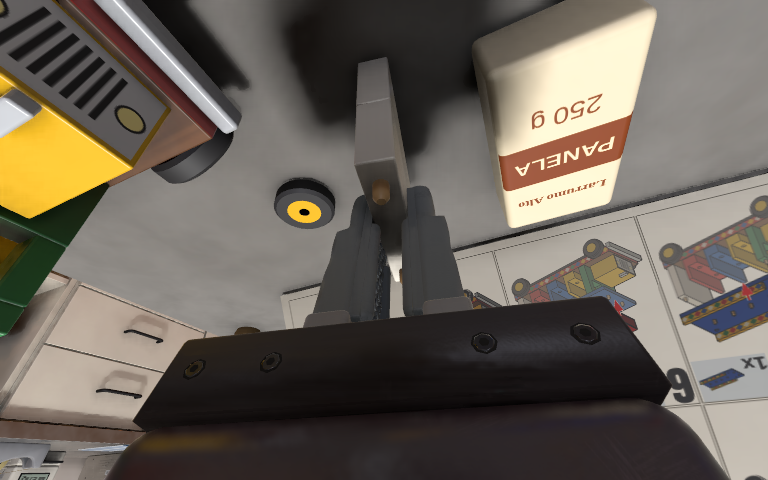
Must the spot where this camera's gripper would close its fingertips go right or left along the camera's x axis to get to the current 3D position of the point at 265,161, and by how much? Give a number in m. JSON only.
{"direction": "left", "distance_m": 0.078}

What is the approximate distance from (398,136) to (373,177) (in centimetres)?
4.4

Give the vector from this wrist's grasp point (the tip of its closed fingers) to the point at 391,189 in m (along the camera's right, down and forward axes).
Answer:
(-0.003, -0.006, -0.041)

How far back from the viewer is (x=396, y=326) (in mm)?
66

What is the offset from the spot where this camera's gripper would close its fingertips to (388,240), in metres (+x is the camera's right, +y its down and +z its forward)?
(-0.004, 0.012, -0.016)

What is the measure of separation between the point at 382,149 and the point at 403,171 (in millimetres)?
39

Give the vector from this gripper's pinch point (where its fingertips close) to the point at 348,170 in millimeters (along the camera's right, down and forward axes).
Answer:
(-28, -32, 44)

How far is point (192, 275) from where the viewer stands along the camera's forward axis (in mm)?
290

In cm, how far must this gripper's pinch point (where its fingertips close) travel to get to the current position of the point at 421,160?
5.7

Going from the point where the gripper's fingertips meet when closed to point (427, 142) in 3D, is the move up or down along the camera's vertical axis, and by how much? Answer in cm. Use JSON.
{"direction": "up", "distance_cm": 4.5}

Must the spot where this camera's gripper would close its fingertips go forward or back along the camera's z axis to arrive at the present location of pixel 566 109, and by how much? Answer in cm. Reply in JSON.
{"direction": "back", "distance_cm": 2.1}

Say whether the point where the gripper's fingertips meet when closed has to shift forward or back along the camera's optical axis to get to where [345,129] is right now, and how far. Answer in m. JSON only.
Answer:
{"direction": "forward", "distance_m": 0.021}

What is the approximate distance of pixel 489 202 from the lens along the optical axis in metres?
0.23

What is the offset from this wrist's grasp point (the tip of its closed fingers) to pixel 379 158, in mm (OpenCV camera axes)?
(-7, -15, -51)

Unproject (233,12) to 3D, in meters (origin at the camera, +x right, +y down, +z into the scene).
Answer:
(-0.062, -0.093, 0.128)

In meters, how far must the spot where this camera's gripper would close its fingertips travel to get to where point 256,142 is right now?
0.09

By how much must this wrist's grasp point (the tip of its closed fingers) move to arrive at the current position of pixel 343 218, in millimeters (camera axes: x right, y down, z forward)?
(-36, -4, 81)

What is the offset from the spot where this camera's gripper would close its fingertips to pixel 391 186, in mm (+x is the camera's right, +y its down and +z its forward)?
(-3, -7, -42)

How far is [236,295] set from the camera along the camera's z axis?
32.5 centimetres

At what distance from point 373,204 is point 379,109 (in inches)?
1.43
